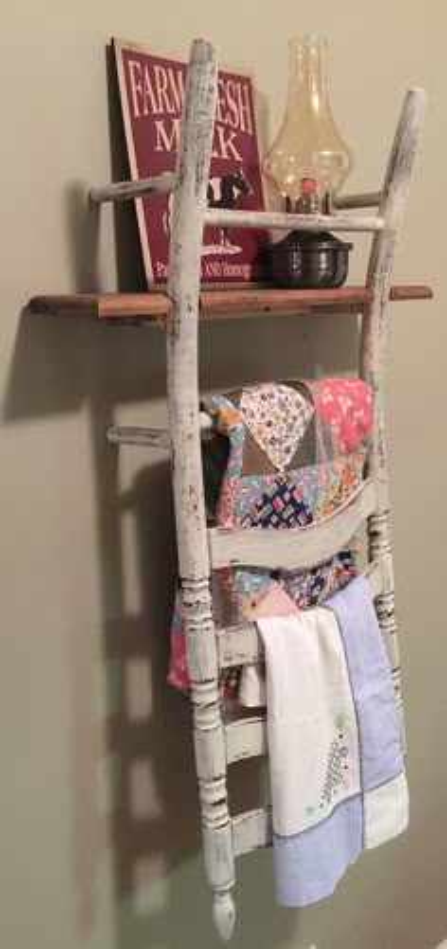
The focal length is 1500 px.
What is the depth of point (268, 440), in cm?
176.0
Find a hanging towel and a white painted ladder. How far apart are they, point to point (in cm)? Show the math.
Hanging towel: at (330, 745), depth: about 184.2 cm
White painted ladder: at (190, 472), depth: about 168.1 cm
Difference in the image plane: about 37.5 cm
Depth difference = 184.2 - 168.1 = 16.1 cm
Straight-line distance = sqrt(difference in the image plane^2 + depth difference^2) = sqrt(37.5^2 + 16.1^2) = 40.8 cm
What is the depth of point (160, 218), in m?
1.76
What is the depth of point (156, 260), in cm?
175.7
